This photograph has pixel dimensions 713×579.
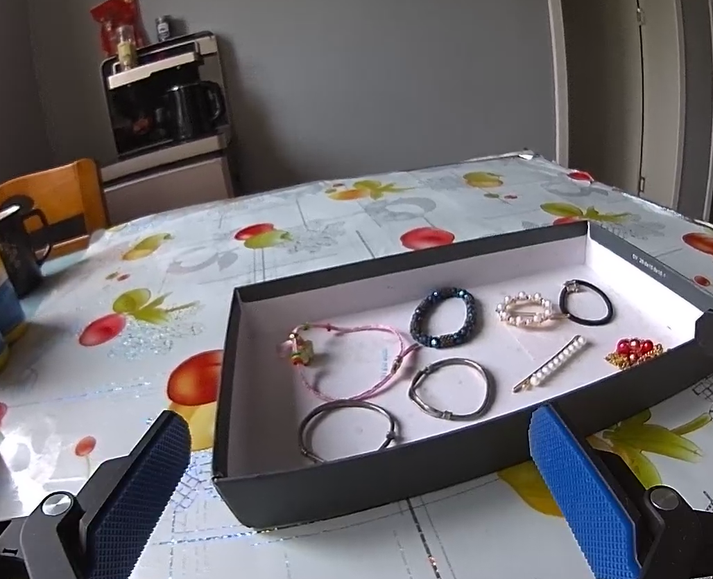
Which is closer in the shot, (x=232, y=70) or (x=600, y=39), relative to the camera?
(x=232, y=70)

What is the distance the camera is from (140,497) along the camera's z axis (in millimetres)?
79

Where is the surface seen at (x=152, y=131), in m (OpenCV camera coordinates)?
(-0.675, -0.523, 1.234)

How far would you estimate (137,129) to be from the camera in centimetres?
122.3

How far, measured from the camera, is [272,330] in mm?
307

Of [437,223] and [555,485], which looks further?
[437,223]

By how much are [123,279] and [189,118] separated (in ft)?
2.963

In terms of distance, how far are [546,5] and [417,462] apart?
6.013 feet

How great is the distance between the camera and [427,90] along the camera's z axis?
141.6 centimetres

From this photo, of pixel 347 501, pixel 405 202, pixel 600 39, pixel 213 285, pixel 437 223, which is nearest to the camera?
pixel 347 501

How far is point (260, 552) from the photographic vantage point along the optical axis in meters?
0.159

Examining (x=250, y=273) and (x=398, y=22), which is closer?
(x=250, y=273)

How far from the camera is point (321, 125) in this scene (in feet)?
4.613

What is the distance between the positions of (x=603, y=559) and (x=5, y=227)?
650mm

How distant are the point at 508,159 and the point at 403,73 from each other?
0.867 meters

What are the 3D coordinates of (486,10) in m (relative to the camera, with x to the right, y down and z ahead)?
(0.483, -1.050, 1.302)

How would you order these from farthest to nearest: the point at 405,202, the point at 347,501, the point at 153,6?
the point at 153,6 → the point at 405,202 → the point at 347,501

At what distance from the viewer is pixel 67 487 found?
19.0 cm

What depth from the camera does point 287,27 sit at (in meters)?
1.227

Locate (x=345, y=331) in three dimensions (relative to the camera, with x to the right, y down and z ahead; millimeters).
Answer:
(-7, 29, 295)

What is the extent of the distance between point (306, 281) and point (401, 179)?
395mm

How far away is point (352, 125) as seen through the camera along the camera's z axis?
1425 millimetres

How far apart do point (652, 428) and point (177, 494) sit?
253 millimetres
